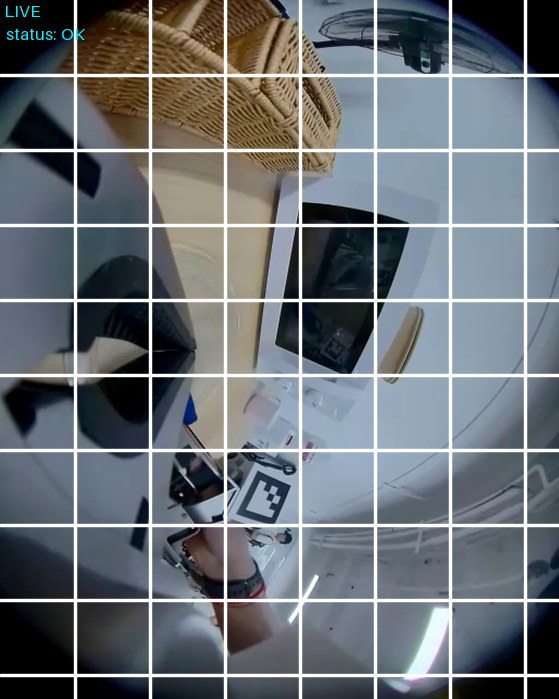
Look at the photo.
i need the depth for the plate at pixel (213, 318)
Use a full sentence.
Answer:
The depth of the plate at pixel (213, 318) is 23.7 centimetres.
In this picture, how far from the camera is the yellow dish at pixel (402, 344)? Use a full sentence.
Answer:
The yellow dish at pixel (402, 344) appears at a camera distance of 26.7 centimetres.
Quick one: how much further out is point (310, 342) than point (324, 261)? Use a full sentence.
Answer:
Along the viewing axis, point (310, 342) lies beyond point (324, 261) by 7.4 centimetres.
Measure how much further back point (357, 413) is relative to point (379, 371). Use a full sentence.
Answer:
The distance from the camera to point (357, 413) exceeds that to point (379, 371) by 88.2 centimetres.
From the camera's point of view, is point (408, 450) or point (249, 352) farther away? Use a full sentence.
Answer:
Of point (249, 352) and point (408, 450), the more distant from the viewpoint is point (408, 450).
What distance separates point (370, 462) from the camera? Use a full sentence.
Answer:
Looking through the camera, point (370, 462) is about 133.6 centimetres away.
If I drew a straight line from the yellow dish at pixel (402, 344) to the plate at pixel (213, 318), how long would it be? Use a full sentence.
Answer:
The distance of the yellow dish at pixel (402, 344) from the plate at pixel (213, 318) is about 33.3 centimetres.
